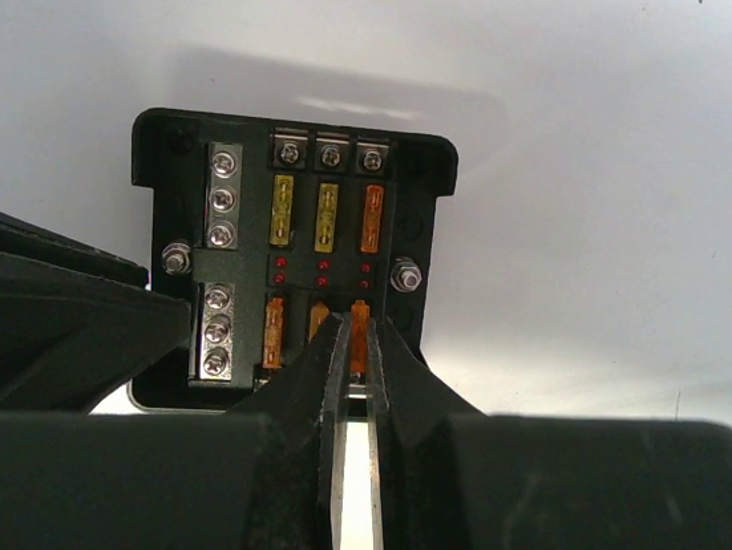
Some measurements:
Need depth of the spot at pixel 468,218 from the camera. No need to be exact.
182 mm
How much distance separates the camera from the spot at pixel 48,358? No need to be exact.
112 mm
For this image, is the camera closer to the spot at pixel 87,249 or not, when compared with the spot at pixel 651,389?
yes
